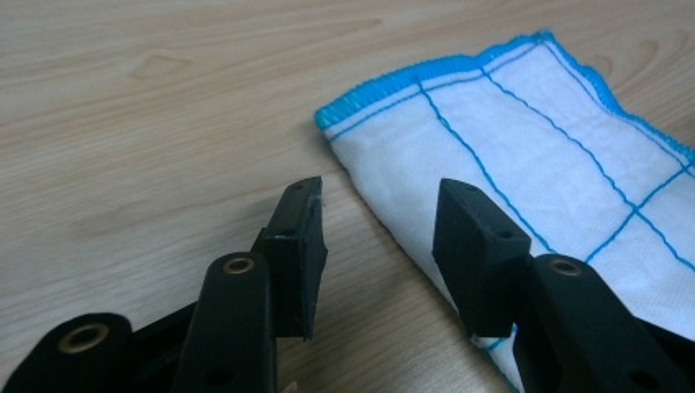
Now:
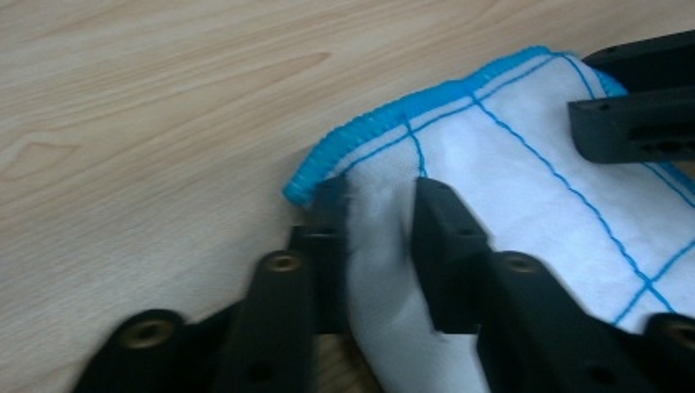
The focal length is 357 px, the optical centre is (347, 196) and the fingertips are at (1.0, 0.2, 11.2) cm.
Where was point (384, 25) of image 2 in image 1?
[423, 5]
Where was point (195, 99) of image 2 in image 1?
[279, 39]
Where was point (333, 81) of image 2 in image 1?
[385, 39]
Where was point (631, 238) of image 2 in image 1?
[620, 175]
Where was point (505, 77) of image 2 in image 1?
[505, 57]
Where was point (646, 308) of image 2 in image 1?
[635, 227]
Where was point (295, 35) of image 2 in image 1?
[355, 4]
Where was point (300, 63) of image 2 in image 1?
[359, 24]
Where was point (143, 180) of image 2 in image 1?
[241, 89]
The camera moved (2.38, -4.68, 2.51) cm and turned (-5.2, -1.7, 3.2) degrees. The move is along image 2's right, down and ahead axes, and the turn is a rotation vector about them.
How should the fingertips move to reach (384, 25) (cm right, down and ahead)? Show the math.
In image 1: (423, 5)
Lens distortion: small
With the camera's turn undone = (423, 5) rotated by (5.2, 1.7, -3.2) degrees = (426, -45)
Parallax in y = -45 - 25 = -70 px
Pixels from centre = -45 - 196 = -241 px
Depth = (focal length · move down - pixels from centre · move ahead) / parallax = (357 · (-4.68) - (-241) · 2.51) / (-70) = (-1670.76 - (-604.91)) / (-70) = -1065.85 / (-70) = 15.2 cm
Right of the camera = (x - centre x) · depth / focal length = (384 - 347) · 15.2 / 357 = 1.6 cm
Down from the camera = (y - centre y) · depth / focal length = (25 - 196) · 15.2 / 357 = -7.3 cm
Offset = (right, down, depth) - fingertips = (1.6, -7.3, 15.2) - (1.0, 0.2, 11.2) = (0.6, -7.5, 4.0) cm
If I closed now, would that point be between the fingertips? no
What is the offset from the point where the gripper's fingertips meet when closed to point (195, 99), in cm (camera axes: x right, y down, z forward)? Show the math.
In image 1: (279, 39)
Lens distortion: small
With the camera's turn undone = (279, 39) rotated by (5.2, 1.7, -3.2) degrees = (277, 4)
Parallax in y = 4 - 99 = -95 px
Pixels from centre = 4 - 196 = -192 px
Depth = (focal length · move down - pixels from centre · move ahead) / parallax = (357 · (-4.68) - (-192) · 2.51) / (-95) = (-1670.76 - (-481.92)) / (-95) = -1188.84 / (-95) = 12.5 cm
Right of the camera = (x - centre x) · depth / focal length = (195 - 347) · 12.5 / 357 = -5.3 cm
Down from the camera = (y - centre y) · depth / focal length = (99 - 196) · 12.5 / 357 = -3.4 cm
Offset = (right, down, depth) - fingertips = (-5.3, -3.4, 12.5) - (1.0, 0.2, 11.2) = (-6.3, -3.6, 1.3) cm
If I closed now, would that point be between the fingertips? no
